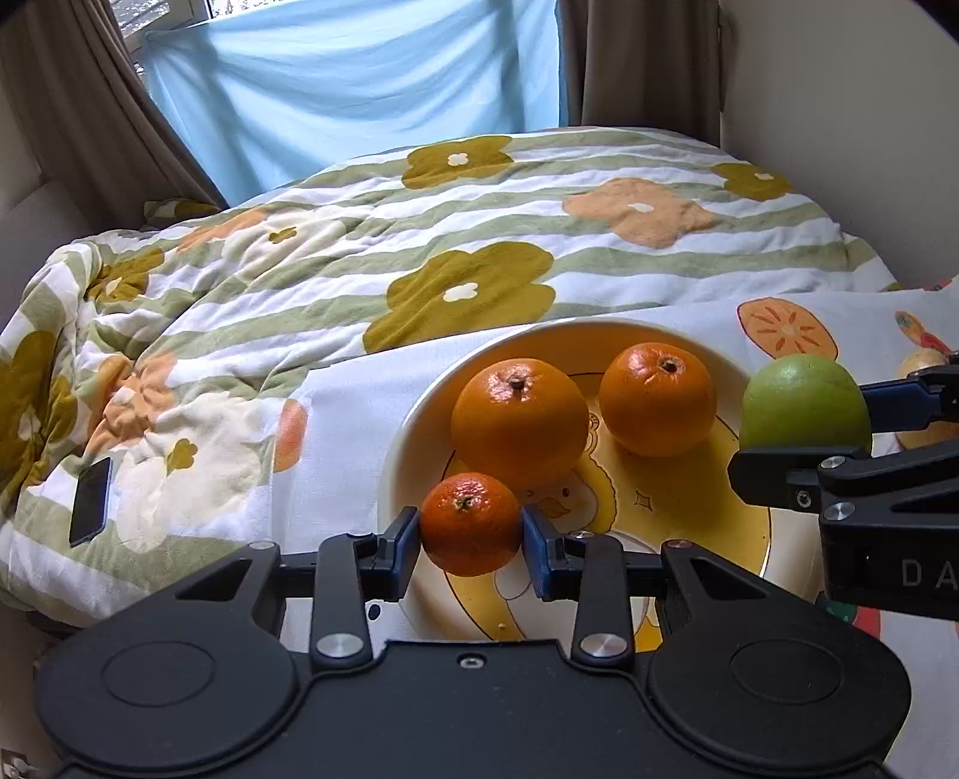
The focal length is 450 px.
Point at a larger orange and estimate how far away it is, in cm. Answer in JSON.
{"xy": [519, 423], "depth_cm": 17.8}
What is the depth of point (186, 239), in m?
0.856
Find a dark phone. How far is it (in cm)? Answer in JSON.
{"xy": [92, 502], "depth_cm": 46.0}
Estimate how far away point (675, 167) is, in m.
0.842
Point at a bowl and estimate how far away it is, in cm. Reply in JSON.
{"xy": [402, 444], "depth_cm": 19.8}
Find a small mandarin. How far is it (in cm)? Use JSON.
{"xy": [469, 523], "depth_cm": 13.5}
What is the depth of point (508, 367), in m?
0.194
